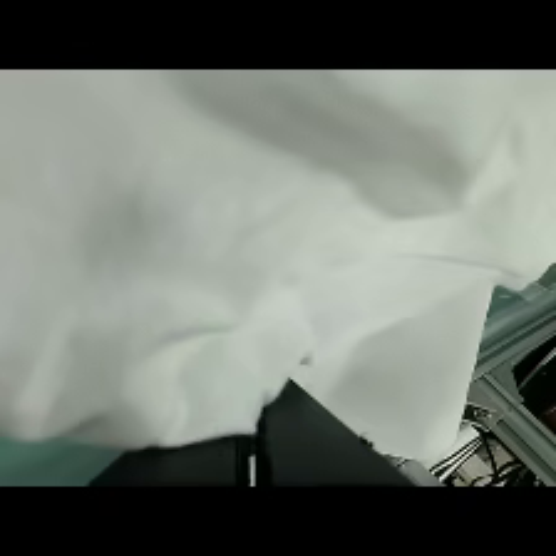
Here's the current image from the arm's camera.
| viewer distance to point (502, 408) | 15.7 inches |
